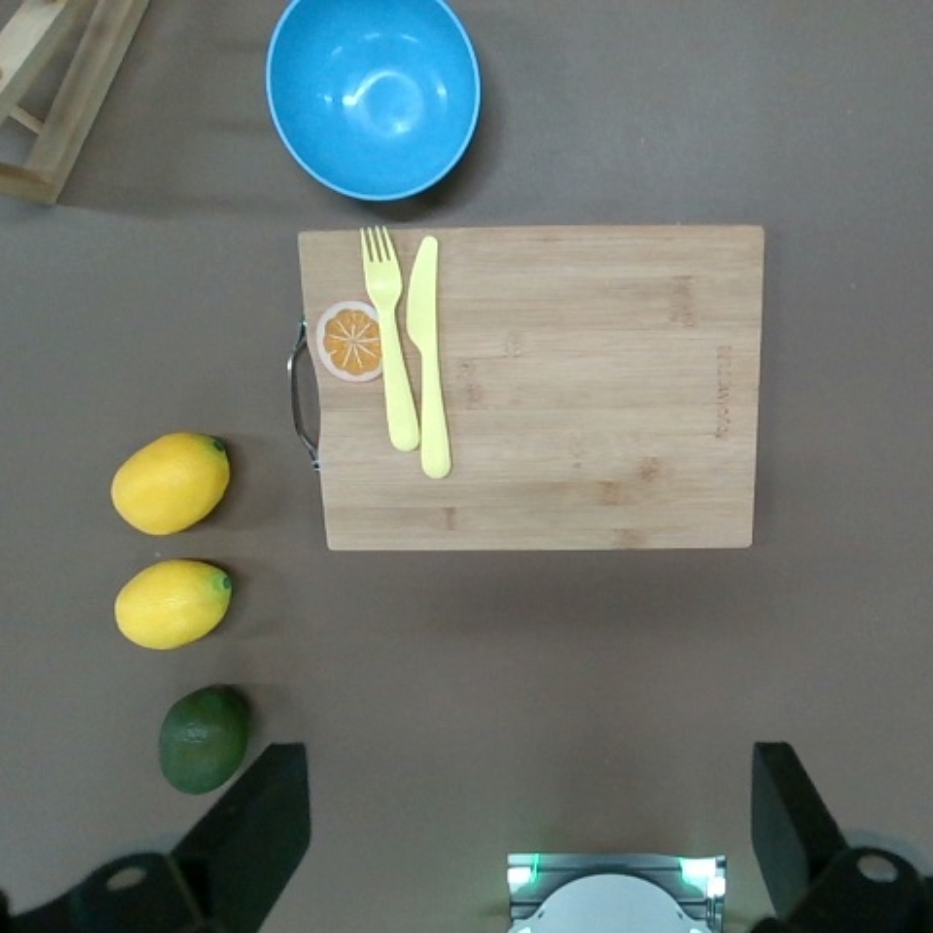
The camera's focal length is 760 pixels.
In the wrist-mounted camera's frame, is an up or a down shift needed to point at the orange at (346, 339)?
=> Should be up.
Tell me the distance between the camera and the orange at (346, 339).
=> Looks like 54.1 centimetres.
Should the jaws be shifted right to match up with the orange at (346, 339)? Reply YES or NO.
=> NO
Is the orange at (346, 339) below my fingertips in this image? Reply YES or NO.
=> NO.
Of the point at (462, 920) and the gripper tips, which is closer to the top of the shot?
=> The gripper tips are nearer the top of the shot than the point at (462, 920).
